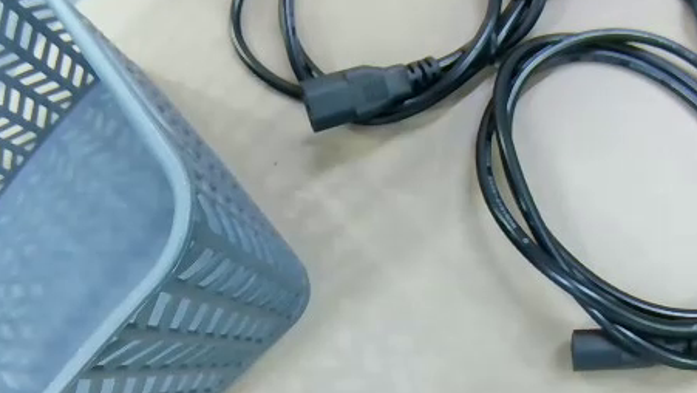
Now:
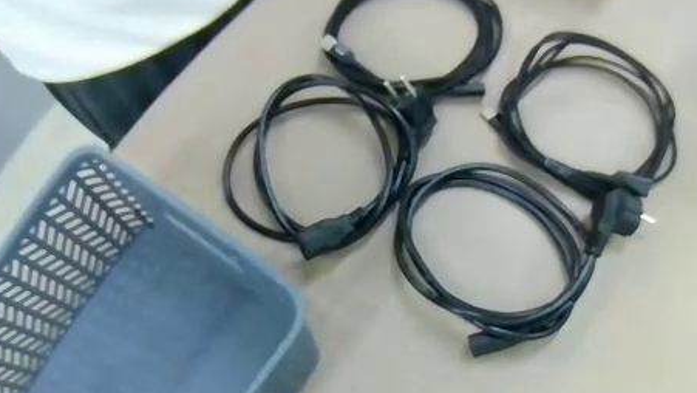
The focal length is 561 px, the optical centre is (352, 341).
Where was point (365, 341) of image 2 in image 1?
[391, 293]
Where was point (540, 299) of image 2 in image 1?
out of view
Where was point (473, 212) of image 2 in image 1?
[626, 113]
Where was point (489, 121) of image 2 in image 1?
out of view
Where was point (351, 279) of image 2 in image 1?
[392, 180]
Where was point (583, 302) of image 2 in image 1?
out of view
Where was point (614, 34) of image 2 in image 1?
out of view
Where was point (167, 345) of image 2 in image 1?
[99, 239]
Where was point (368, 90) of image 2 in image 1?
out of view
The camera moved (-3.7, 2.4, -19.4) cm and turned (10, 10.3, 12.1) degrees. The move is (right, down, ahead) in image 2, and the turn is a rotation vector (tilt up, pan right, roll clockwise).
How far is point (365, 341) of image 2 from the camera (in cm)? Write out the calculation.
Match in image 1: (391, 293)
Lens distortion: small
Corrected for the turn = (391, 293) rotated by (-10, -10.3, -12.1) degrees = (290, 394)
Disparity in x = 290 - 365 = -75 px
Pixels from centre = 290 - 352 = -62 px
Depth = (focal length * move right - pixels from centre * move ahead) / disparity = (561 * (-3.7) - (-62) * (-19.4)) / (-75) = (-2075.7 - 1202.8) / (-75) = -3278.5 / (-75) = 43.7 cm
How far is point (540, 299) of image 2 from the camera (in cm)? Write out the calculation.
Match in image 1: out of view, so can't triangulate
Depth ≈ 43.0 cm
